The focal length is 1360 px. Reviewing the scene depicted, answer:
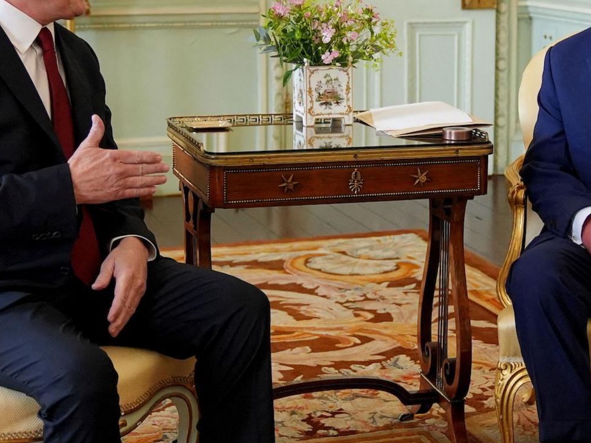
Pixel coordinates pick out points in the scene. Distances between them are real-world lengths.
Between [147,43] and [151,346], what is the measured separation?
12.5ft

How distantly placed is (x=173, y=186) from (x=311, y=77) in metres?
3.32

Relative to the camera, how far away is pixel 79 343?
2.36 meters

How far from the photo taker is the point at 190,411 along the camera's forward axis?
2.69 m

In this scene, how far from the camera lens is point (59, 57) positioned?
8.79 feet

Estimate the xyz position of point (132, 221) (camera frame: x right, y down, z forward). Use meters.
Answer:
(-0.32, 0.00, 2.71)

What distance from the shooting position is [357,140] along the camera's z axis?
9.73 feet

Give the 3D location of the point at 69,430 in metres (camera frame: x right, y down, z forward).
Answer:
(-0.38, 0.35, 2.32)

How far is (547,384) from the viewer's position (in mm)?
2720

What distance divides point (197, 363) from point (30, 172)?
18.6 inches

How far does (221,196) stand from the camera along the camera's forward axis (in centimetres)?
284

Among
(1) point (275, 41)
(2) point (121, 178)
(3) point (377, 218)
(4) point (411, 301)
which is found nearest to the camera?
(2) point (121, 178)

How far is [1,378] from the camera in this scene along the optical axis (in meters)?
2.36

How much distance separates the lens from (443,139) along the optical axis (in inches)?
118

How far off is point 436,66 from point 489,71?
273 millimetres

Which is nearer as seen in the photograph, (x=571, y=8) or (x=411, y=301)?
(x=411, y=301)

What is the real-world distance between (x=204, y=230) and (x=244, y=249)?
2174 mm

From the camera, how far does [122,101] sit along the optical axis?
20.7ft

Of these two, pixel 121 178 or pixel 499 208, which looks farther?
pixel 499 208

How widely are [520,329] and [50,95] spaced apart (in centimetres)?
105

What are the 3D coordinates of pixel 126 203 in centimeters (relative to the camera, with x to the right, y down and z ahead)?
(-34, -4, 274)

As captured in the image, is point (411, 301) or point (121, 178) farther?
point (411, 301)

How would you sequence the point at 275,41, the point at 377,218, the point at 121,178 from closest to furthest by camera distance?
the point at 121,178
the point at 275,41
the point at 377,218
